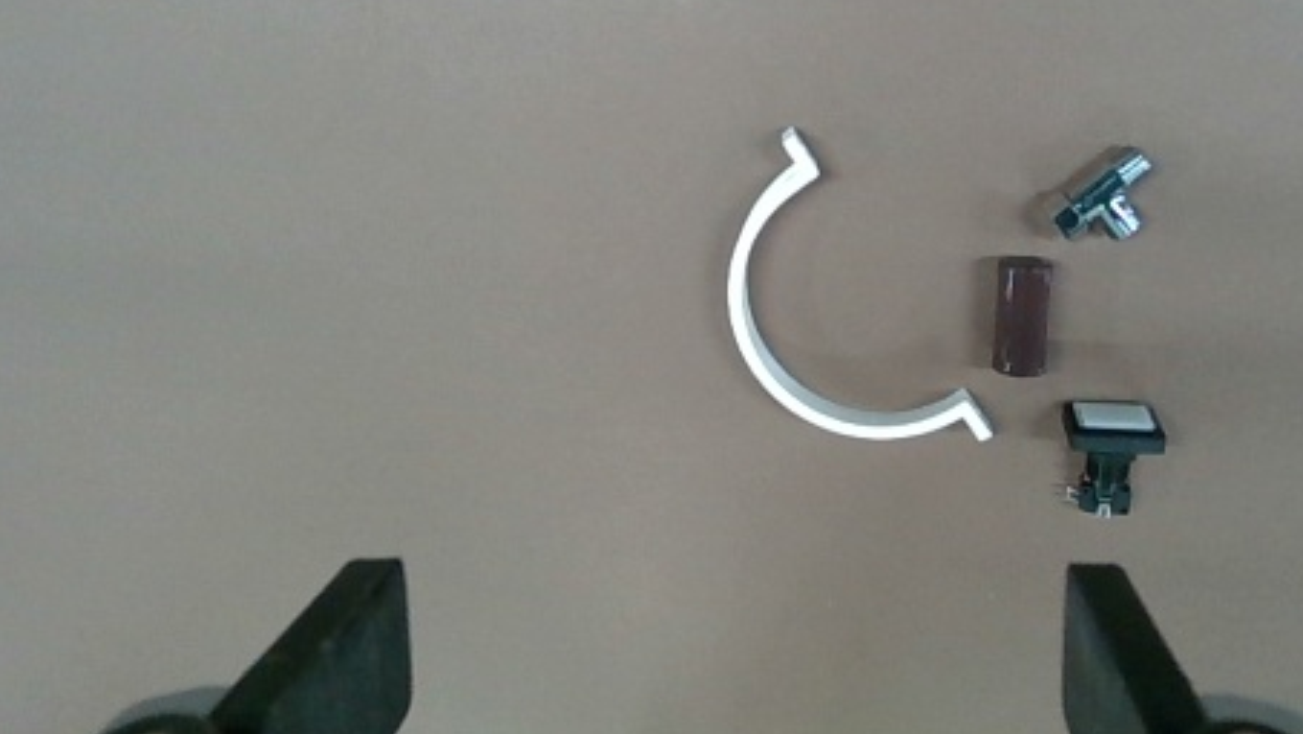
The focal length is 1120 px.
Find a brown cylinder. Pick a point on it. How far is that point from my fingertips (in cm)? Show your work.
Where the fingertips would meet: at (736, 626), depth ~ 16.4 cm
Brown cylinder: at (1022, 277), depth ~ 58.7 cm
Ahead = object depth - fingertip depth = 58.7 - 16.4 = 42.3 cm
Right of the fingertips ~ 12.4 cm
Down from the fingertips ~ -2.4 cm
Total distance = sqrt(ahead**2 + right**2 + down**2) = sqrt(42.3**2 + 12.4**2 + (-2.4)**2) = 44.1 cm
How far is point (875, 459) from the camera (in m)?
0.64
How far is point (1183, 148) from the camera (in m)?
0.59
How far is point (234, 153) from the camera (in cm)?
62.4
